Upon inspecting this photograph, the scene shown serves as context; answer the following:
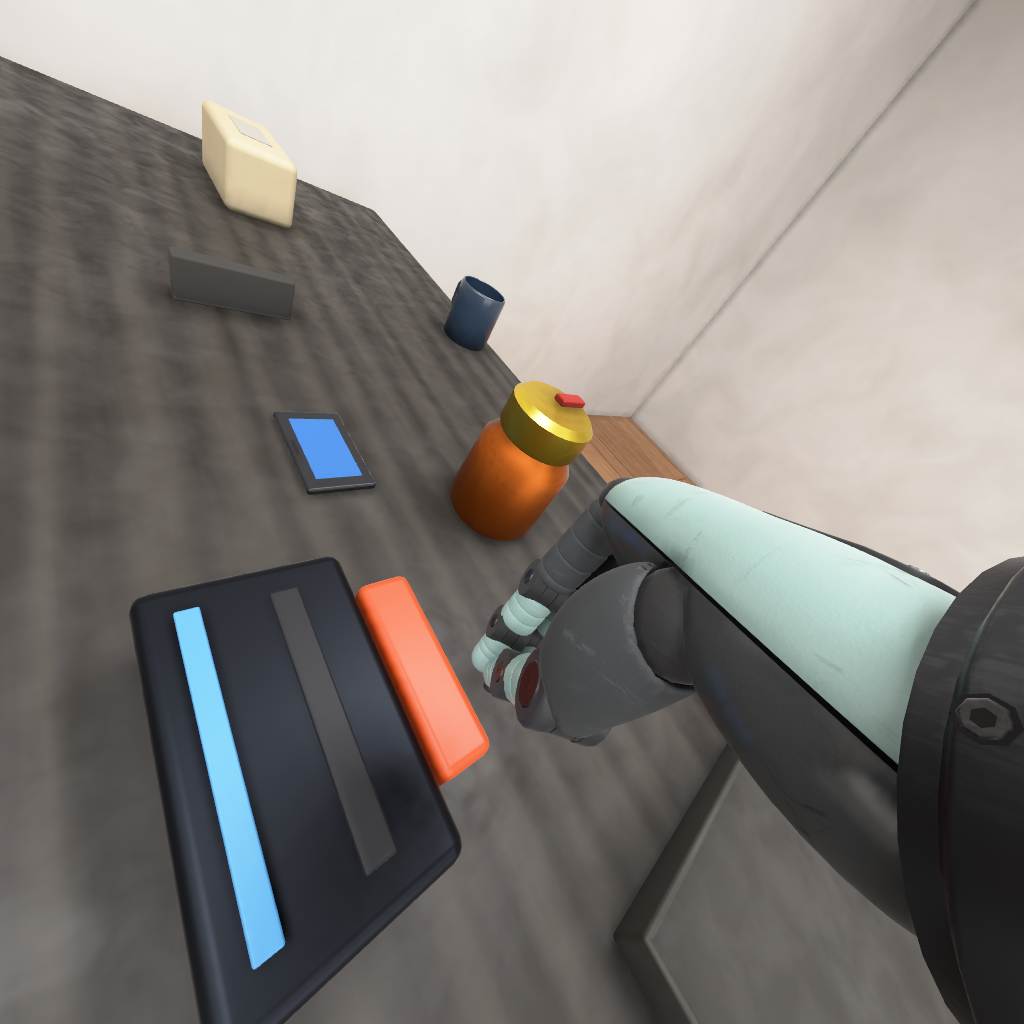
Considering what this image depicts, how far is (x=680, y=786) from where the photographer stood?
0.342 meters

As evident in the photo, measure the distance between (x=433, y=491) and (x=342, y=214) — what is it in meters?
0.861

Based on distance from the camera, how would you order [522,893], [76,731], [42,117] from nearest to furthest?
[76,731] → [522,893] → [42,117]

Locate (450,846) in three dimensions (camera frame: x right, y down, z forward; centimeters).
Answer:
(-2.9, 15.6, 18.2)

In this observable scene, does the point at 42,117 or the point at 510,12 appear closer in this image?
the point at 42,117

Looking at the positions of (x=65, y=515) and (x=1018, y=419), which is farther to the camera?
(x=1018, y=419)

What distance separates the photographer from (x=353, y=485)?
14.87 inches

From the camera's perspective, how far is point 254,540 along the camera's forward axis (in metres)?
0.304

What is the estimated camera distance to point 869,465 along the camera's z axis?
2305mm

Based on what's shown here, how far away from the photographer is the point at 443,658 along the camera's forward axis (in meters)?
0.237

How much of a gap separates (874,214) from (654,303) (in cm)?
123.7

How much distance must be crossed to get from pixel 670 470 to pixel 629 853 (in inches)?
116.24

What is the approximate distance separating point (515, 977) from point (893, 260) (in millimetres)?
3248

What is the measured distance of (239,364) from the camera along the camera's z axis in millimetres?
422

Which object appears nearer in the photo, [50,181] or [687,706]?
[687,706]

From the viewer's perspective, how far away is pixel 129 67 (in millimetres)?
776

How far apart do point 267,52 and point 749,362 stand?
280.9 cm

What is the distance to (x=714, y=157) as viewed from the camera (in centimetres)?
171.3

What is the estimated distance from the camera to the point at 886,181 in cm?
209.8

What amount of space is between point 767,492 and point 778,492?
64 millimetres

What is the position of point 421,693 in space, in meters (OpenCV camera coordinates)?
(-0.050, 0.101, 0.217)

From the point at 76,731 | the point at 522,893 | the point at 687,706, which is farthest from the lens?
the point at 687,706

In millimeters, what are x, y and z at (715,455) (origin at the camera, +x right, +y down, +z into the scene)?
(1508, -419, 2893)
